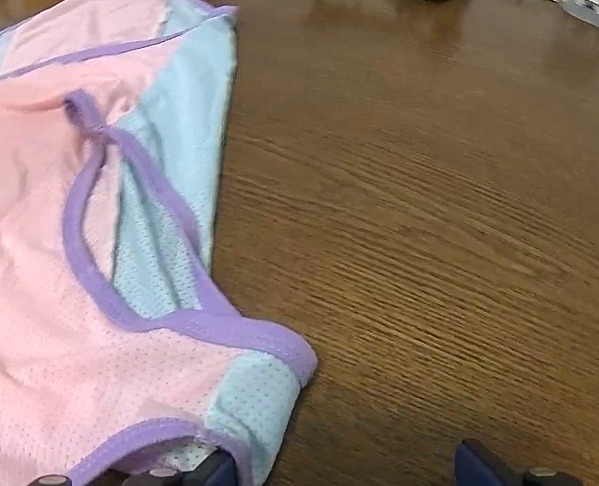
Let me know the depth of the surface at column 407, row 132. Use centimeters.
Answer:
32.3 centimeters
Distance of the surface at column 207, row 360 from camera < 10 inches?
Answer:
yes
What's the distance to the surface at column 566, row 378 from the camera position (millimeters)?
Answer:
202 millimeters
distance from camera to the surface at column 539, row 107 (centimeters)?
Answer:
36.3 centimeters
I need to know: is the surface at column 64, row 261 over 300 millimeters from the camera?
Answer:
no
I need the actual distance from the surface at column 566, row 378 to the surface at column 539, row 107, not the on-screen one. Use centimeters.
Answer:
24.3 centimeters
